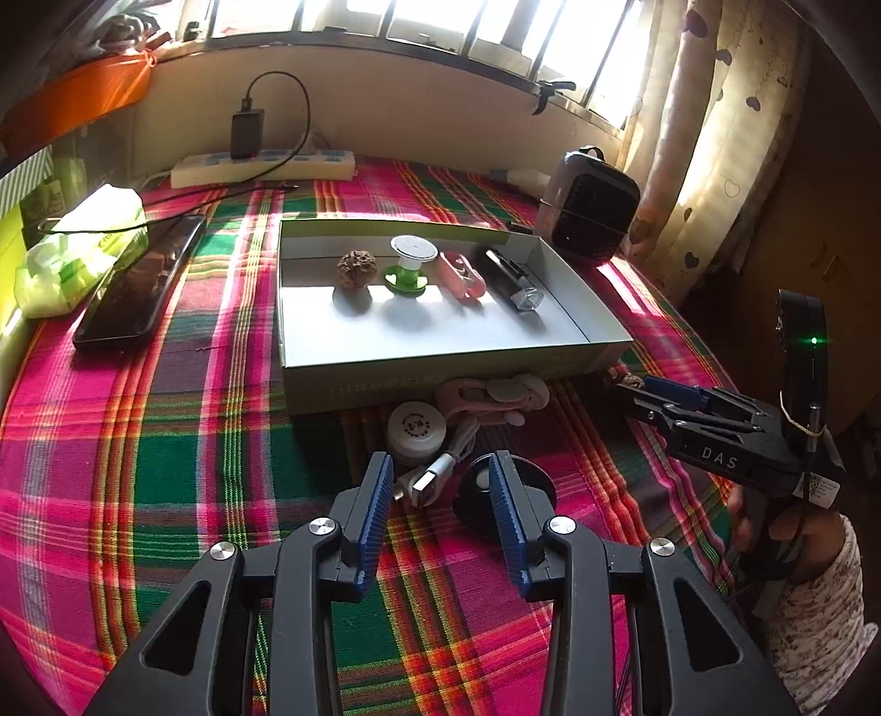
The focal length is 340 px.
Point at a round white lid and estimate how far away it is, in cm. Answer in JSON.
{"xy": [417, 426], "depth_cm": 15.3}
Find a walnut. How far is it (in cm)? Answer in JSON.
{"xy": [356, 269], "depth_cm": 21.4}
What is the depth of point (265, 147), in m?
0.389
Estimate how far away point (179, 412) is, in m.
0.137
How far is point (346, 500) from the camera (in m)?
0.091
